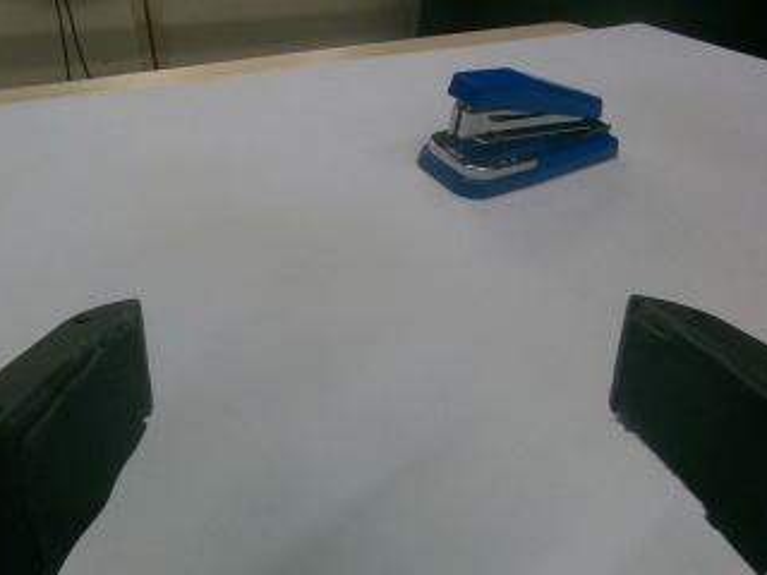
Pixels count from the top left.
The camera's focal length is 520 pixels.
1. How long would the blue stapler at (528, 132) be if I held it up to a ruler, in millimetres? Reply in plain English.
The estimate for the length of the blue stapler at (528, 132) is 113 mm.
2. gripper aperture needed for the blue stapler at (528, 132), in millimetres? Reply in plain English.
From the image, the width of the blue stapler at (528, 132) is estimated at 65 mm.
